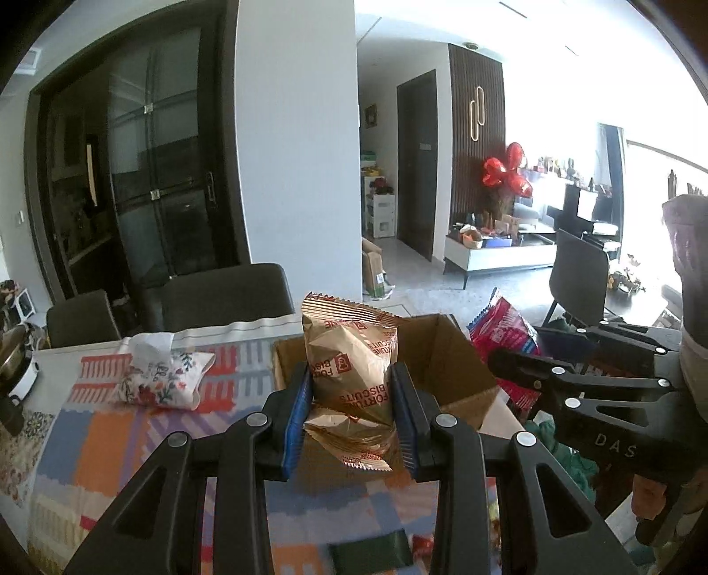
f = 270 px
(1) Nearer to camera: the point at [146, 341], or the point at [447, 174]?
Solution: The point at [146, 341].
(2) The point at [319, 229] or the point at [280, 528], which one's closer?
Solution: The point at [280, 528].
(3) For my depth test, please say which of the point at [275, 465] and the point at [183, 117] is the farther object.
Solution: The point at [183, 117].
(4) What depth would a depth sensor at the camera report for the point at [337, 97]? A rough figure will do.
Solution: Around 1030mm.
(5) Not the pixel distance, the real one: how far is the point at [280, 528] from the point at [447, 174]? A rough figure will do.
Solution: Around 2605mm.
